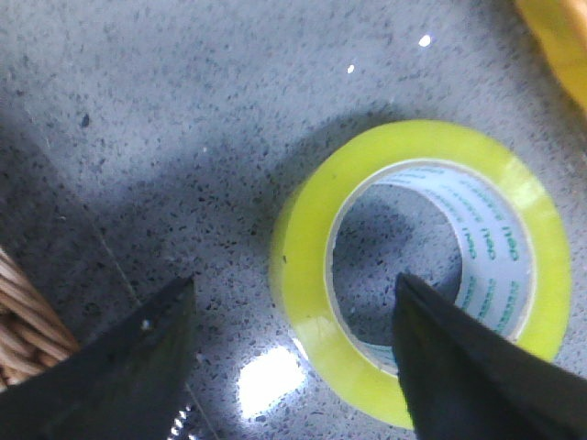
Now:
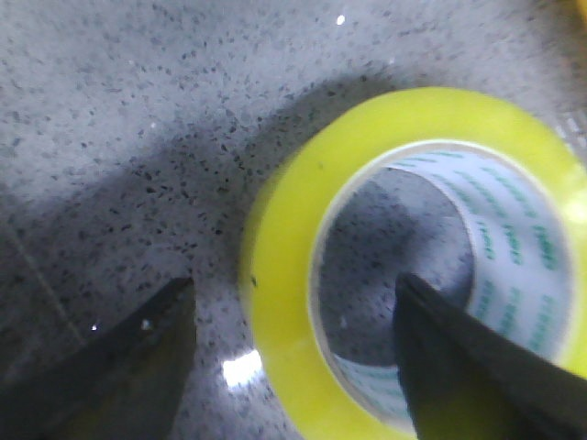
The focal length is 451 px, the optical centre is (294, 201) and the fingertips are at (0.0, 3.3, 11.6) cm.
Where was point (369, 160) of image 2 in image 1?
[371, 173]
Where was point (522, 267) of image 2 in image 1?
[496, 261]
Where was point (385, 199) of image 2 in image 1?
[387, 209]
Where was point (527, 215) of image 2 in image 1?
[496, 219]
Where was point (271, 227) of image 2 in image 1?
[295, 225]
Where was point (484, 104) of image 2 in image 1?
[460, 133]
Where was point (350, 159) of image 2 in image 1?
[357, 171]
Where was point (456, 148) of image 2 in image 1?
[438, 165]
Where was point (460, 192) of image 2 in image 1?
[448, 204]
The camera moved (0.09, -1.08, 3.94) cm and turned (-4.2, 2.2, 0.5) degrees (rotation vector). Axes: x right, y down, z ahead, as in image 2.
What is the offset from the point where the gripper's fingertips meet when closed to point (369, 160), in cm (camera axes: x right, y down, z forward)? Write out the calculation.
In image 1: (371, 173)
Lens distortion: small
Corrected for the turn = (371, 173) rotated by (4.2, -2.2, -0.5) degrees = (353, 139)
Parallax in y = 139 − 160 = -21 px
Pixels from centre = 139 − 201 = -62 px
Depth = (focal length × move down − pixels from centre × move ahead) / parallax = (451 × (-1.08) − (-62) × 3.94) / (-21) = (-487.08 − (-244.28)) / (-21) = -242.8 / (-21) = 11.6 cm
Right of the camera = (x − centre x) × depth / focal length = (369 − 294) × 11.6 / 451 = 1.9 cm
Down from the camera = (y − centre y) × depth / focal length = (160 − 201) × 11.6 / 451 = -1.1 cm
From the fingertips = (right, down, depth) − fingertips = (1.9, -1.1, 11.6) − (0.0, 3.3, 11.6) = (1.9, -4.4, 0.0) cm
Is that point where the fingertips would close? no
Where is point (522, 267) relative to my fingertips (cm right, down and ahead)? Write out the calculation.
In image 1: (496, 261)
Lens distortion: small
Corrected for the turn = (496, 261) rotated by (4.2, -2.2, -0.5) degrees = (475, 225)
Parallax in x = 475 − 522 = -47 px
Pixels from centre = 475 − 294 = 181 px
Depth = (focal length × move right − pixels from centre × move ahead) / parallax = (451 × 0.09 − 181 × 3.94) / (-47) = (40.59 − 713.14) / (-47) = -672.55 / (-47) = 14.3 cm
Right of the camera = (x − centre x) × depth / focal length = (522 − 294) × 14.3 / 451 = 7.2 cm
Down from the camera = (y − centre y) × depth / focal length = (267 − 201) × 14.3 / 451 = 2.1 cm
From the fingertips = (right, down, depth) − fingertips = (7.2, 2.1, 14.3) − (0.0, 3.3, 11.6) = (7.2, -1.2, 2.7) cm
Is that point where the fingertips would close? no
